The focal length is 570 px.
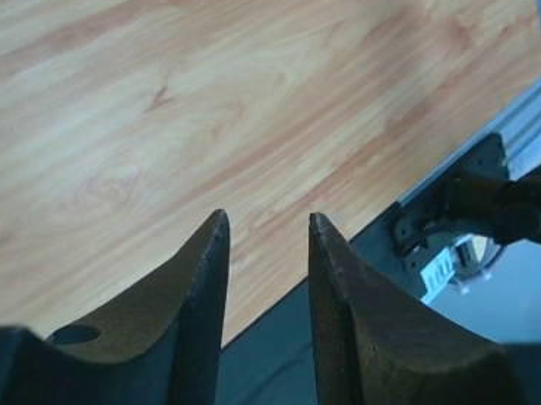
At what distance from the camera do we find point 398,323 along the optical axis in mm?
83

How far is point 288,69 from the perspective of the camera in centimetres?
46.3

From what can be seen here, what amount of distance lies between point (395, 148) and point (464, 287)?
0.20 meters

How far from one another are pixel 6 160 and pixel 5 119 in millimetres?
25

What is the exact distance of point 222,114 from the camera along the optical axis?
43.3cm

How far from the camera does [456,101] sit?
609 millimetres

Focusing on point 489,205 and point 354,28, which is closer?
point 354,28

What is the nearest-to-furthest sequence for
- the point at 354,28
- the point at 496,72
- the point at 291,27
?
the point at 291,27 < the point at 354,28 < the point at 496,72

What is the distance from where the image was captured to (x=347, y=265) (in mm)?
108

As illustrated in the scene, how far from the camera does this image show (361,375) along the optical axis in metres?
0.07

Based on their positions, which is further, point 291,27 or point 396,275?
point 396,275

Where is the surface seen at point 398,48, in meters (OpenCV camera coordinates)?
(0.124, -0.148, 0.539)

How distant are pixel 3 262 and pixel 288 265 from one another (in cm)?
23.1

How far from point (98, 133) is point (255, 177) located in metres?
0.14

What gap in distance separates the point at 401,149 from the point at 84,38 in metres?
0.33

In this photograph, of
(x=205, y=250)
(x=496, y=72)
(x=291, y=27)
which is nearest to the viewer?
(x=205, y=250)

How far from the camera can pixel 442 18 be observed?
1.878 ft

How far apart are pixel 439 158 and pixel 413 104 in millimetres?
76

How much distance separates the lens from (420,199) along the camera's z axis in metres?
0.58

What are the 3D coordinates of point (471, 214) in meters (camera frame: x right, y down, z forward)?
(0.200, 0.011, 0.570)

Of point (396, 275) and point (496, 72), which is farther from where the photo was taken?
point (496, 72)

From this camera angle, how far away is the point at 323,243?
0.401ft

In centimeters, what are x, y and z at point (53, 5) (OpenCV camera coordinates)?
(-13.5, -12.2, 34.3)
